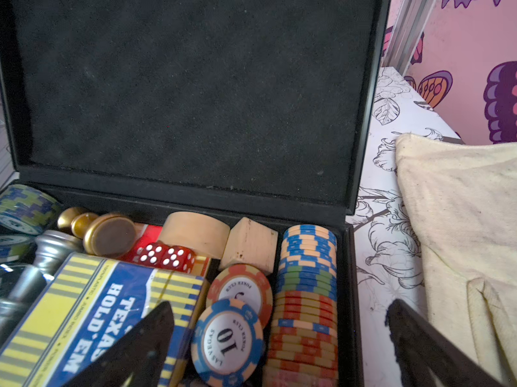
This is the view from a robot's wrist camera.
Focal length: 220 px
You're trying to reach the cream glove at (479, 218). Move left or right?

Right

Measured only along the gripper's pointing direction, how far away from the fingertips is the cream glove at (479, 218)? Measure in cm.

9.4 centimetres

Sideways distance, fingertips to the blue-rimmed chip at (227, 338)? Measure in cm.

Left: 3.0 centimetres

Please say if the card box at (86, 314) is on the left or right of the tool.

Left

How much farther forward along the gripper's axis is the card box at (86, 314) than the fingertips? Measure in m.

0.014 metres

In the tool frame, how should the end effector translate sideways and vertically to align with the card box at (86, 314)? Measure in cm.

Left: 10.7 centimetres, down: 2.2 centimetres

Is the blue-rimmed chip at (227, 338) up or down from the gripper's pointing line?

Down

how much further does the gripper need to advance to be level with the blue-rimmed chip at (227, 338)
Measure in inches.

0.4 inches

